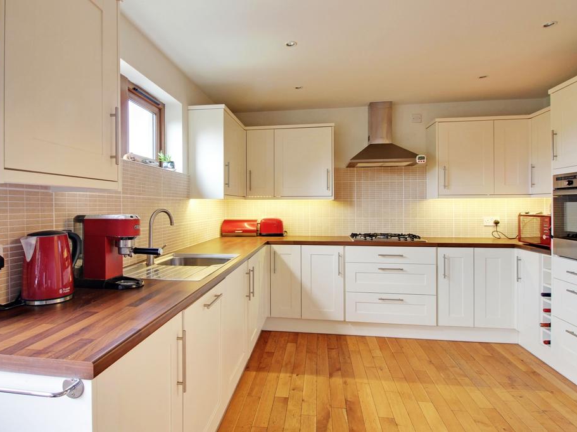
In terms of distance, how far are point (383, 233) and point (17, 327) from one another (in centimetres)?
313

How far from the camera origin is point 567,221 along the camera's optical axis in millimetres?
2218

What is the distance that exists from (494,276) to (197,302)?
275 centimetres

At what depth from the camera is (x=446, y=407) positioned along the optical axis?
1963 millimetres

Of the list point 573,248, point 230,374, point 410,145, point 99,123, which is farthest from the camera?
point 410,145

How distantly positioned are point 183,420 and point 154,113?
2.17m

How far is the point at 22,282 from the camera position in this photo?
111cm

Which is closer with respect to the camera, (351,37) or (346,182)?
(351,37)

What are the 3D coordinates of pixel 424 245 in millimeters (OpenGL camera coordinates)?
(1252, -276, -2944)

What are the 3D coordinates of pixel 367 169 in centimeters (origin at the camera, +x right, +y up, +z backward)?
(89, 53, -356)

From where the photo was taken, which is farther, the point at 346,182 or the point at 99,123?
the point at 346,182

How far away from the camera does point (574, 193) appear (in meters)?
2.15

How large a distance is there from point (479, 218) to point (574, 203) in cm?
125

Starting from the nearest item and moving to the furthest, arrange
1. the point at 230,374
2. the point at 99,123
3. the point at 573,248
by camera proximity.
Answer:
1. the point at 99,123
2. the point at 230,374
3. the point at 573,248

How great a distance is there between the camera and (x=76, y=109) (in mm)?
1018

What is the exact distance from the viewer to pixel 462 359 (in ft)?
8.49

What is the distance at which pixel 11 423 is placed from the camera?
720mm

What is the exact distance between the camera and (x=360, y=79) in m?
2.79

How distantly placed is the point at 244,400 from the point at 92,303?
1.29 m

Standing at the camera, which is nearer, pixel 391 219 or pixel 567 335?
pixel 567 335

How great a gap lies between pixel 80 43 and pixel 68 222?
2.50 ft

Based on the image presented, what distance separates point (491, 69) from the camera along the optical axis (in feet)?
8.65

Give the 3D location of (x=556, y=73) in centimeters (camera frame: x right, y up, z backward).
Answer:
(227, 121, -274)
